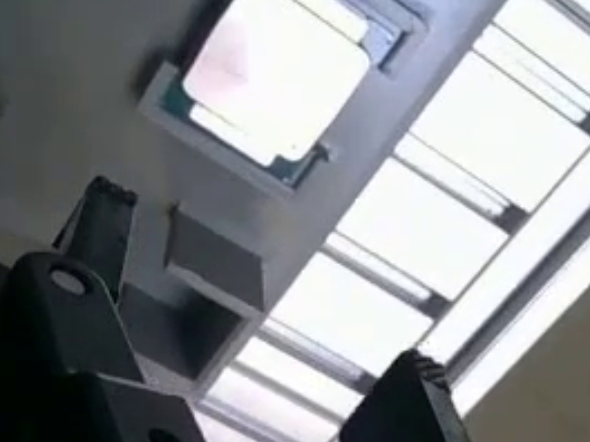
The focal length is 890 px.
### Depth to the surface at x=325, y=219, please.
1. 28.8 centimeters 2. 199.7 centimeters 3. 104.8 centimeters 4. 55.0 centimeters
1

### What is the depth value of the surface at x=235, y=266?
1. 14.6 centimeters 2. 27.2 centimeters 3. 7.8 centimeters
2

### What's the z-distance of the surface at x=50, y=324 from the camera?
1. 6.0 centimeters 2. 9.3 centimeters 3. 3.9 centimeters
2

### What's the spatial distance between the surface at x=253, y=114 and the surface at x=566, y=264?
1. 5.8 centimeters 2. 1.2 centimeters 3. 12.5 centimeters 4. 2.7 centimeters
3

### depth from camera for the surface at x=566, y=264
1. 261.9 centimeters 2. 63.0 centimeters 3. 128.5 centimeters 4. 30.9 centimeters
4

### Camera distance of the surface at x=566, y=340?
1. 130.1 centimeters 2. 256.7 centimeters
1

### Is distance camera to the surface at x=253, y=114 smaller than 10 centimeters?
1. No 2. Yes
1

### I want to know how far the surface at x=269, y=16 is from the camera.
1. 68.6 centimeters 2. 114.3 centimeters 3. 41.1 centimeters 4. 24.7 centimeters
4

